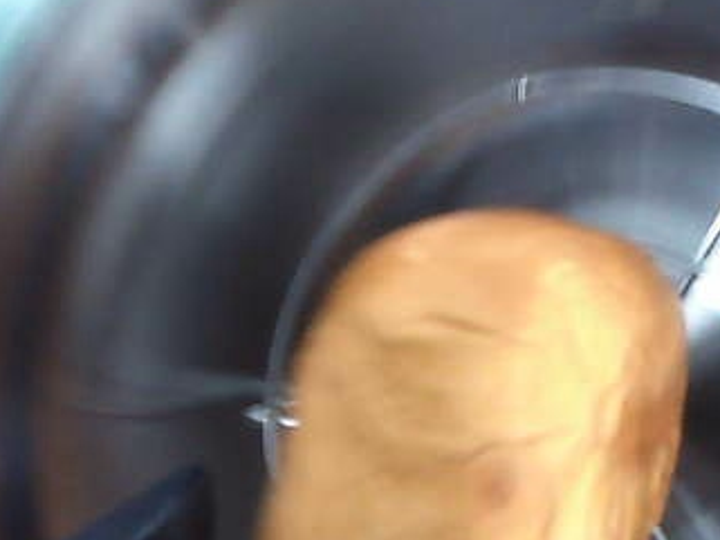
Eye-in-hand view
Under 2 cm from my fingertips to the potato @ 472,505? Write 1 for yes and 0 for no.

1

